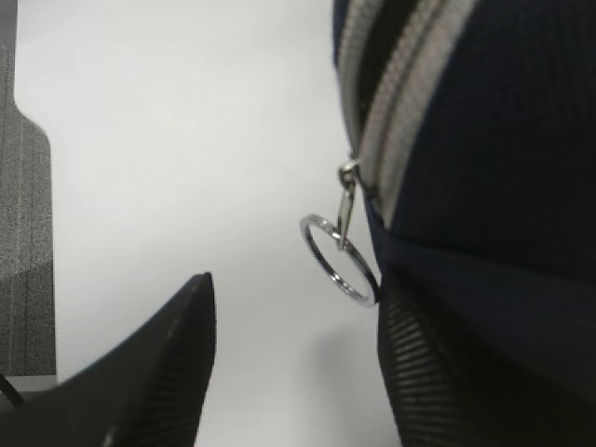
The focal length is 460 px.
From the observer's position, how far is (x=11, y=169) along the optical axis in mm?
1324

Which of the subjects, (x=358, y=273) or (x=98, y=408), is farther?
(x=358, y=273)

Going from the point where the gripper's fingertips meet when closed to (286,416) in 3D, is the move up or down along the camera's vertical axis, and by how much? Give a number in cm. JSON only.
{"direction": "down", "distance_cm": 5.5}

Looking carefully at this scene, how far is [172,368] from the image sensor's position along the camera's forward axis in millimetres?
82

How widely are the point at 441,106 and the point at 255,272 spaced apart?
16.1 cm

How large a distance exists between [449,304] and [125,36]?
12.29 inches

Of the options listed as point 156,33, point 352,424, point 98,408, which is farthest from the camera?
point 156,33

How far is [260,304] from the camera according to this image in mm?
202

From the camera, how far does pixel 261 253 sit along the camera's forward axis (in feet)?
0.710

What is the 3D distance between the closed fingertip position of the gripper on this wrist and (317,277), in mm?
85

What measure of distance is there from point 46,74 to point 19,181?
3.764 feet

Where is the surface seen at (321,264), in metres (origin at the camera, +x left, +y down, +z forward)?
(-0.010, 0.026, 0.205)

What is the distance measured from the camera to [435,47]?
60 millimetres

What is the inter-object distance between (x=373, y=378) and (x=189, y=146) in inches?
6.28

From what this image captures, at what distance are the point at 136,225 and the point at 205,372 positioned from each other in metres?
0.149

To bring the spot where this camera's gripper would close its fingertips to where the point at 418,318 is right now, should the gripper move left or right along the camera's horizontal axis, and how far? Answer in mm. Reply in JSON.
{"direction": "right", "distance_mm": 25}

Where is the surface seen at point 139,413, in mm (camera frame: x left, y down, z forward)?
(22, 29, 64)

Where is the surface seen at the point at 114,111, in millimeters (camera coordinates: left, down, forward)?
(117, -59, 288)

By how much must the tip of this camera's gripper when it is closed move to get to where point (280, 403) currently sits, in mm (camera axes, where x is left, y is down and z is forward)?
(6, 52, 58)

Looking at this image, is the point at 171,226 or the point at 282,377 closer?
the point at 282,377

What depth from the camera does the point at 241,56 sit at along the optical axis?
296 mm

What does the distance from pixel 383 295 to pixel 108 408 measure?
66 mm

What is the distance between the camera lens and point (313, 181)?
0.764ft

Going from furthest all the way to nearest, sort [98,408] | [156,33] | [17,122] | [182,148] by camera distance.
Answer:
[17,122] → [156,33] → [182,148] → [98,408]

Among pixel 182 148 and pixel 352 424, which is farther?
pixel 182 148

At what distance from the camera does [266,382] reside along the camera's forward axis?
7.25 inches

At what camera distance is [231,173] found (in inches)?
9.66
